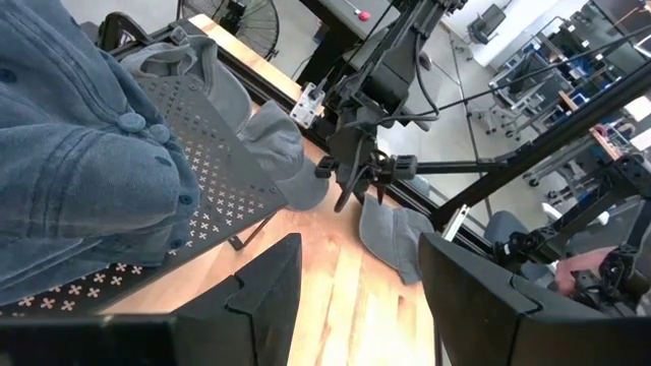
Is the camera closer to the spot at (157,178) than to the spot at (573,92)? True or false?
true
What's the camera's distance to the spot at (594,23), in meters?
4.233m
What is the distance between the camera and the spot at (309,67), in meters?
1.072m
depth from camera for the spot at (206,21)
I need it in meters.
0.782m
